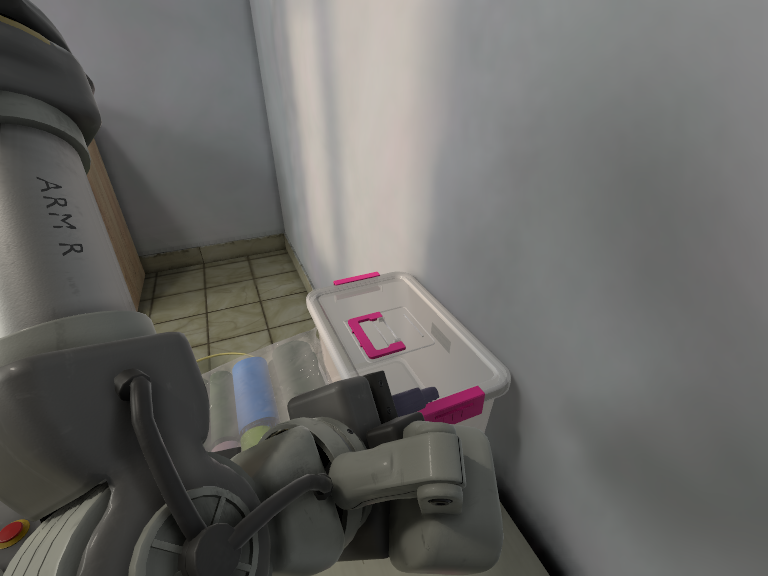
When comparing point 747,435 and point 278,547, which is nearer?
point 278,547

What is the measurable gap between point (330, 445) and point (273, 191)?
6.681 feet

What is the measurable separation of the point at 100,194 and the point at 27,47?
1.74 m

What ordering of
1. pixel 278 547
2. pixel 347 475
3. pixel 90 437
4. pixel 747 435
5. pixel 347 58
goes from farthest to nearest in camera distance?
pixel 347 58 → pixel 747 435 → pixel 347 475 → pixel 278 547 → pixel 90 437

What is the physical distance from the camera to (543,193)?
362 millimetres

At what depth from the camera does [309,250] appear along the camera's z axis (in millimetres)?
1585

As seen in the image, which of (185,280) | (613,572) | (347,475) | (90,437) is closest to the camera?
(90,437)

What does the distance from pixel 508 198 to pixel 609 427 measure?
23.9 centimetres

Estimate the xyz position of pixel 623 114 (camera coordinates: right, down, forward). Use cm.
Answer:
(17.2, -12.4, 27.7)

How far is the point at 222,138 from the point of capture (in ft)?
6.06

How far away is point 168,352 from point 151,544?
6.5cm

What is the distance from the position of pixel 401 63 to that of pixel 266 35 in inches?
47.11

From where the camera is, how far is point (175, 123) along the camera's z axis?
1.75m

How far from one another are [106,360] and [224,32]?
1.99m

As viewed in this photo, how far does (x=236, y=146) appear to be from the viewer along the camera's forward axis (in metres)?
1.89

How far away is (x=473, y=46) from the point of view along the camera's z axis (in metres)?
0.41

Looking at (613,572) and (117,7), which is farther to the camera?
(117,7)

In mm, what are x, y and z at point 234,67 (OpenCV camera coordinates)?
(-670, -988, 1733)

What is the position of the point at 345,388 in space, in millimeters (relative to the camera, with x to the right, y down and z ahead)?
(-22, 58, 224)

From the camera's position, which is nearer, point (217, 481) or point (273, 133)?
point (217, 481)

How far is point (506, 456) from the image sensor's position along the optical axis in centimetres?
52.0

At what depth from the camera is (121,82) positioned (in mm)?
1605

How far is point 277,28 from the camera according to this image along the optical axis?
1260mm
